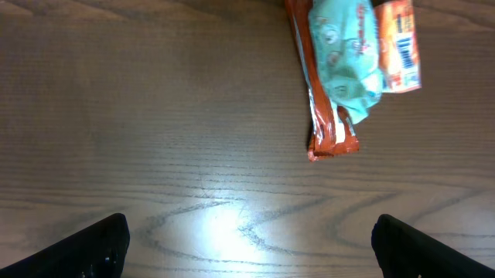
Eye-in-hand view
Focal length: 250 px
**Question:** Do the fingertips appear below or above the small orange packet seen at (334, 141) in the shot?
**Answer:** below

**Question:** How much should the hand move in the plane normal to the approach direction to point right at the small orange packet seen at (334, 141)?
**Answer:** right: 3.3 in / down: 1.5 in

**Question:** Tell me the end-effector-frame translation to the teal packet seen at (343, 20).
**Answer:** right: 3.0 in / up: 2.8 in / forward: 5.9 in

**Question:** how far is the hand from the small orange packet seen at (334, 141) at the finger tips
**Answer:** 6.9 in

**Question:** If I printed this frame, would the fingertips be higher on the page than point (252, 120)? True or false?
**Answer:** false

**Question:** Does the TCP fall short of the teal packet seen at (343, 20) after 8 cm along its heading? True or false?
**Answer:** true

